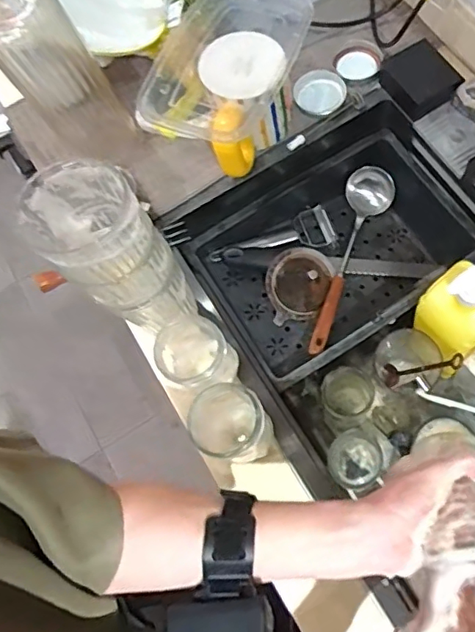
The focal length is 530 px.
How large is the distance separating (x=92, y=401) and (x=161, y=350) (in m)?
1.02

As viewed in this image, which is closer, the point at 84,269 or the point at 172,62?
the point at 84,269

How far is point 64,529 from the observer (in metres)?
0.36

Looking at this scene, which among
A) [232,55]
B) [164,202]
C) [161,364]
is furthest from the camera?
[164,202]

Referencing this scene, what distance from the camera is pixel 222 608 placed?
14.47 inches

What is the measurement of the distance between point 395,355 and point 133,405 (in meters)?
0.88

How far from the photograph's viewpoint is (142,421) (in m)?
1.43

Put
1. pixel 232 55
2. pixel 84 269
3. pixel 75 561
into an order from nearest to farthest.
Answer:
pixel 75 561
pixel 84 269
pixel 232 55

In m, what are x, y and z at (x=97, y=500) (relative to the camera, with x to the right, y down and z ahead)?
(-0.085, 0.119, 0.374)

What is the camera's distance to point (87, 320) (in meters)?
1.49

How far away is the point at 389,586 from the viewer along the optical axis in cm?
50.4

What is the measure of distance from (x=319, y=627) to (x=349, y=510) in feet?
0.64

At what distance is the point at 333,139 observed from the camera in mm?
689

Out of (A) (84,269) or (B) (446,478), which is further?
(A) (84,269)

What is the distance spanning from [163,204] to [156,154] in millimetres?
79

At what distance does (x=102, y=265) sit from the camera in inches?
16.53

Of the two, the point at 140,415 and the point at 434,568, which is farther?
the point at 140,415

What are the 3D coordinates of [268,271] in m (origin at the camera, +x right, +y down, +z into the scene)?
(0.045, -0.057, 0.674)

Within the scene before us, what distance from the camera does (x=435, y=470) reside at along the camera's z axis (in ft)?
1.25

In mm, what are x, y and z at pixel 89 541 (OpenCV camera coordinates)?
(-88, 141, 365)

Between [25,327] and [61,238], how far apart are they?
1.15 meters

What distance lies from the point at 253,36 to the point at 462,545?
544mm

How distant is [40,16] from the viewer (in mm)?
527
